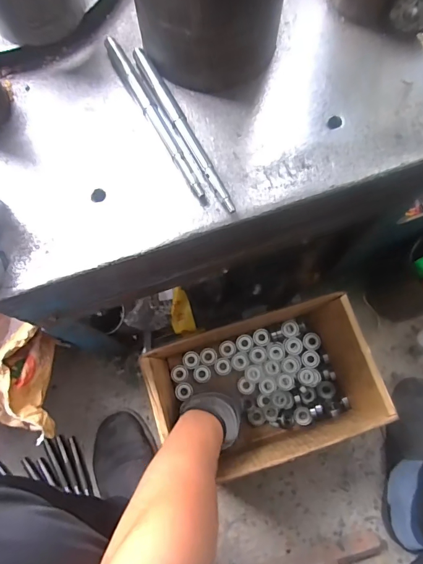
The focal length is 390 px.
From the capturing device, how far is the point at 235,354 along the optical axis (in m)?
0.700

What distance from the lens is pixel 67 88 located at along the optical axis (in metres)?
0.368

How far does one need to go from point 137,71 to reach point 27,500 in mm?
383

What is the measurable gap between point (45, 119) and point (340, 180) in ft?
0.909

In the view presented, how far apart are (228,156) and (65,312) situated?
22.3 cm

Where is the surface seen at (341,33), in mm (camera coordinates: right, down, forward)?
(129, -246, 382)

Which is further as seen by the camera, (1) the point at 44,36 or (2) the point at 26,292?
(1) the point at 44,36

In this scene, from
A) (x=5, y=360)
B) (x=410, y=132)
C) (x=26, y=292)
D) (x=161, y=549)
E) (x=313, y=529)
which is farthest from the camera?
(x=313, y=529)

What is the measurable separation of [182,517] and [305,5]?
488mm

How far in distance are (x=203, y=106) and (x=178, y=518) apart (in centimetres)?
35.4

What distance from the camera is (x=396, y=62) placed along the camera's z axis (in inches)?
14.69

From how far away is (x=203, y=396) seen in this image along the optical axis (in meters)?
0.586

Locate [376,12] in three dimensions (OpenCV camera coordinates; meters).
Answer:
(0.162, -0.265, 0.379)

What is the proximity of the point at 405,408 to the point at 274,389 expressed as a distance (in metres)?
0.224

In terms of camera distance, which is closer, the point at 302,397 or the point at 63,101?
the point at 63,101

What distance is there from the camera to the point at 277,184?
0.340 metres

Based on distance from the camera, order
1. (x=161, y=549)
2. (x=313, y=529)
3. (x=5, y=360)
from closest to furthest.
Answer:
(x=161, y=549) → (x=5, y=360) → (x=313, y=529)

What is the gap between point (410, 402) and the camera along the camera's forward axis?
66.7cm

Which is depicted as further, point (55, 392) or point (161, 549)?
point (55, 392)

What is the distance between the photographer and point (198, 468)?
38.1cm

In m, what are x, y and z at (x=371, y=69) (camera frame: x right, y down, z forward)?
(0.154, -0.204, 0.370)

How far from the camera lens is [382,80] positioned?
367 millimetres

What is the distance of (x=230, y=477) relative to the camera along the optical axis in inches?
19.42
